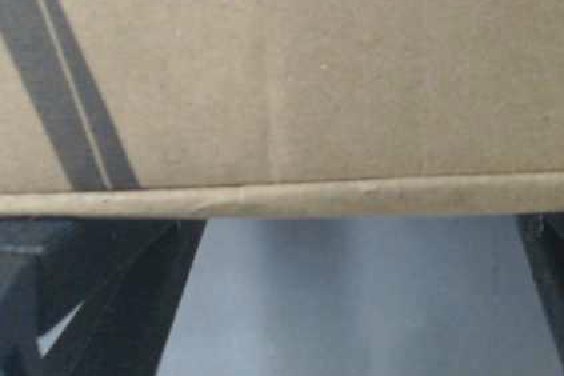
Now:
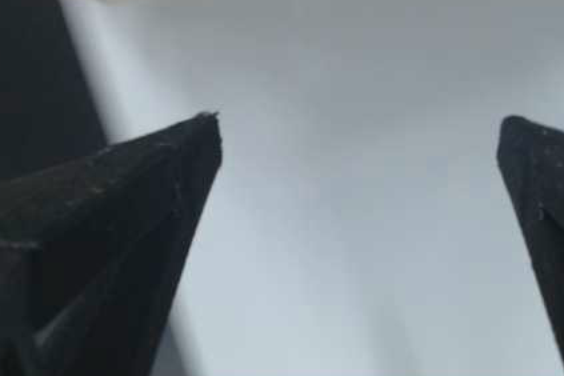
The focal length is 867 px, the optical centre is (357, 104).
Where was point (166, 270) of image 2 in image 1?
on the gripper
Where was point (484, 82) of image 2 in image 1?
out of view
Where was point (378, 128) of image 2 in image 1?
out of view
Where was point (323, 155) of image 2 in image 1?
out of view
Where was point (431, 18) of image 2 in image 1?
out of view
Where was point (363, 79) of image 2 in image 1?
out of view
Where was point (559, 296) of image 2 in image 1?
on the gripper
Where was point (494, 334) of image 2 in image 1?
out of view
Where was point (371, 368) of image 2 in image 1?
out of view
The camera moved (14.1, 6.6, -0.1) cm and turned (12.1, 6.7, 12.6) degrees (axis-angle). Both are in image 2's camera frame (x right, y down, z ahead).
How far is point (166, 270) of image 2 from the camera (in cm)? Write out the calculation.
Match in image 1: it moves with the camera, so can't triangulate
Depth ≈ 13.7 cm
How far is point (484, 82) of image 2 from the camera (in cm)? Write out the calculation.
Match in image 1: out of view, so can't triangulate
Depth ≈ 28.2 cm
